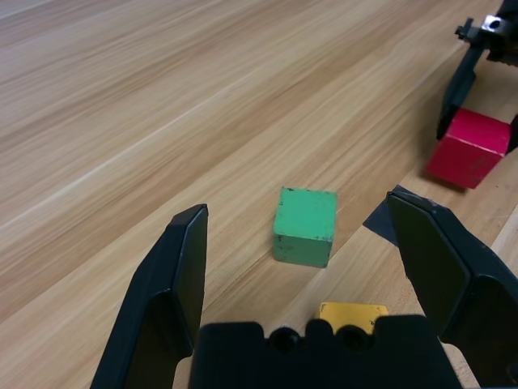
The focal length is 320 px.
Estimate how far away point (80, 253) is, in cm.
24.6
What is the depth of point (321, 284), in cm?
22.8
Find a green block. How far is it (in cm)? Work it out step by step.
Pixel: (305, 226)
Edges: (299, 264), (308, 190)
Span in the image = √((308 - 299)² + (264 - 190)²) = 75 px
Physical span ≈ 5.4 cm
Depth = focal length · physical span / span in the image = 320 · 5.4 / 75 = 23.0 cm
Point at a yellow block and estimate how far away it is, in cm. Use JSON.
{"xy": [352, 311], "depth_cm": 18.3}
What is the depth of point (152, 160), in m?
0.31
